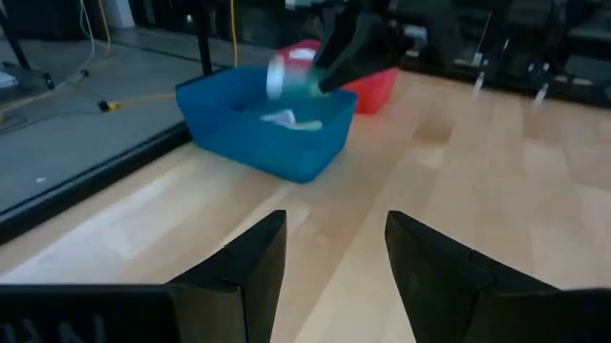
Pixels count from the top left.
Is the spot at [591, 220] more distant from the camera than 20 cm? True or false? true
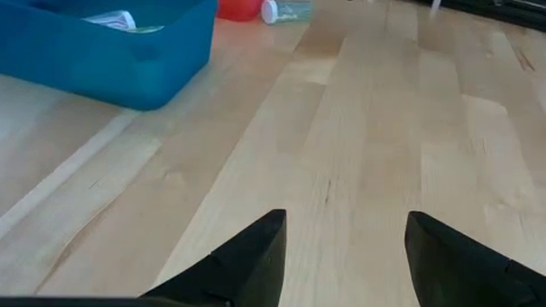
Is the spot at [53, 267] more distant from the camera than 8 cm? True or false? true
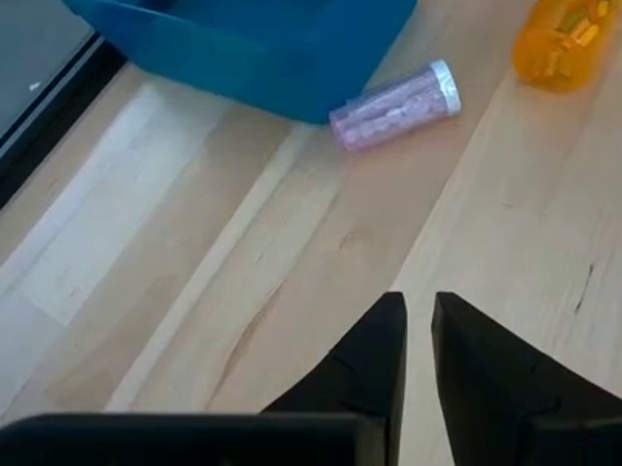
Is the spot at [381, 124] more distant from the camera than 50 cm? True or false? false
